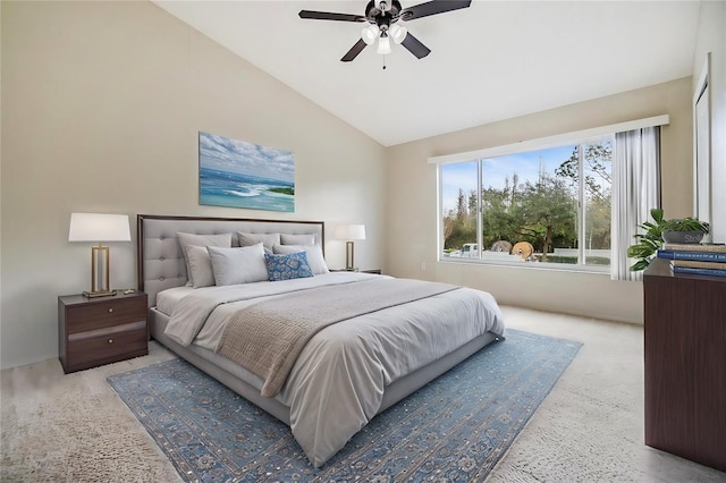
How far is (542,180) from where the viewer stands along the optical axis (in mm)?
4504

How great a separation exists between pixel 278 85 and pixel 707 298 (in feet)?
14.8

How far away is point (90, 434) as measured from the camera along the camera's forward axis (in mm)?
1753

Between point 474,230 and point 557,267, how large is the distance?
1.24m

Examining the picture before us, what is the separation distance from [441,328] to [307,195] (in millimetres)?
3039

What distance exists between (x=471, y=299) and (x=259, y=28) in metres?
3.43

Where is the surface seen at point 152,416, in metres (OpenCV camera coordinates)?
(-1.20, 1.00, 1.92)

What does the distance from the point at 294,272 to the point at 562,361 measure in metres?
2.57

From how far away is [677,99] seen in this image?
3.45 m

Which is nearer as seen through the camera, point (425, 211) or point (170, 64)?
point (170, 64)

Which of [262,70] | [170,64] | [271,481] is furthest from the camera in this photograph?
[262,70]

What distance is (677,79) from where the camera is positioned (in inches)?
136

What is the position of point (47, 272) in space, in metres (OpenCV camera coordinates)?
(-2.63, 0.26, 2.79)

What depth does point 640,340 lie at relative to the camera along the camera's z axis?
3.16 metres

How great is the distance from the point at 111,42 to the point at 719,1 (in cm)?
461

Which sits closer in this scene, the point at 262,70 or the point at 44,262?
the point at 44,262

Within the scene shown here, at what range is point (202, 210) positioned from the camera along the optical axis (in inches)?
146

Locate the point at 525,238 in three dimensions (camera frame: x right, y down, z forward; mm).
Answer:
(2268, -40, 4668)

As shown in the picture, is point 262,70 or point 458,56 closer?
point 458,56

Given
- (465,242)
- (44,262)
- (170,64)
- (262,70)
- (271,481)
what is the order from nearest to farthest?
(271,481) → (44,262) → (170,64) → (262,70) → (465,242)

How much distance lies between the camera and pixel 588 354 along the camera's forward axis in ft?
9.40

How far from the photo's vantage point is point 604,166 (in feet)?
13.2

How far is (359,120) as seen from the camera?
5.19m
